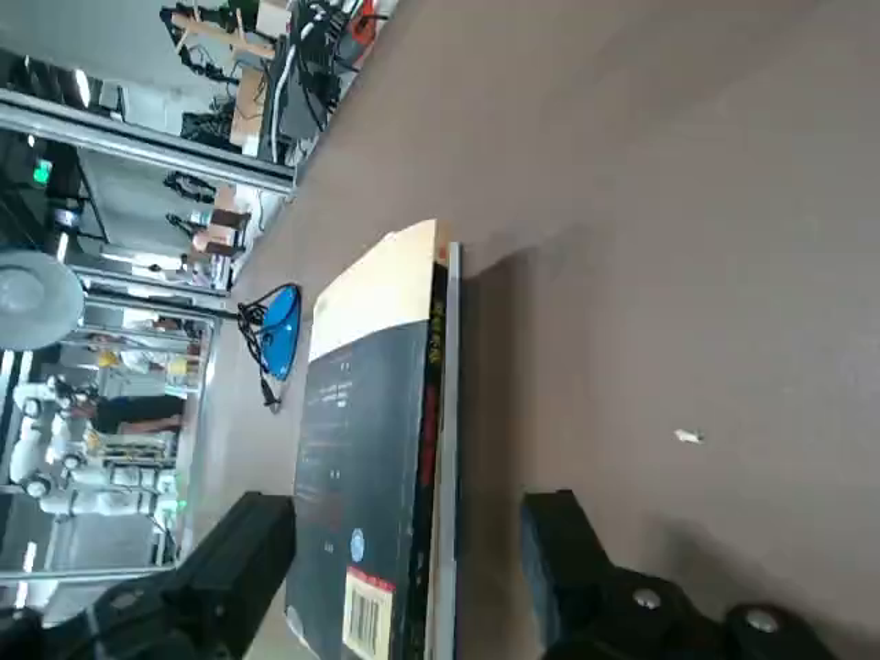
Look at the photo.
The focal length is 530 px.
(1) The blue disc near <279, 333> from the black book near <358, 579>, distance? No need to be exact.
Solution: Estimated: 55cm.
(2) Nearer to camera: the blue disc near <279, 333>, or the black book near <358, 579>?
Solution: The black book, by the look of it.
